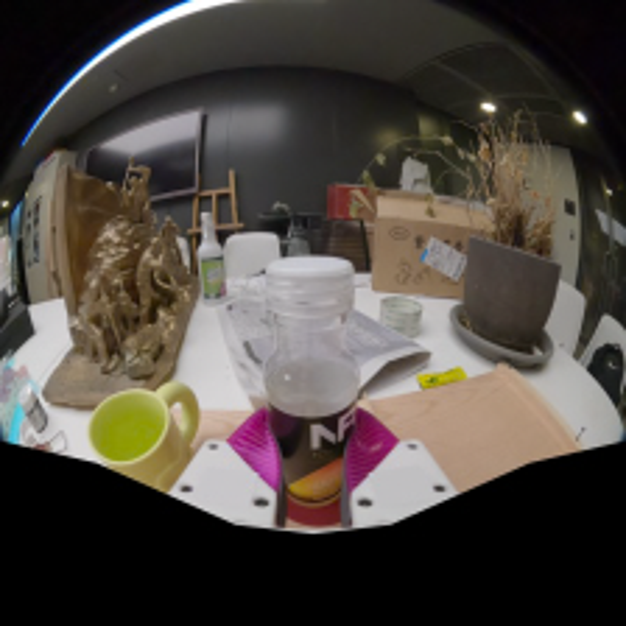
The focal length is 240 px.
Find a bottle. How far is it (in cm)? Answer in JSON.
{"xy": [311, 378], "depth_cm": 9.8}
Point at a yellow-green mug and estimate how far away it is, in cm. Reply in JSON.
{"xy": [132, 434], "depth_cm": 14.5}
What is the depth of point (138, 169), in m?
0.34
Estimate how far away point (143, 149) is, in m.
1.44
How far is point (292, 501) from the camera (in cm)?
15.7
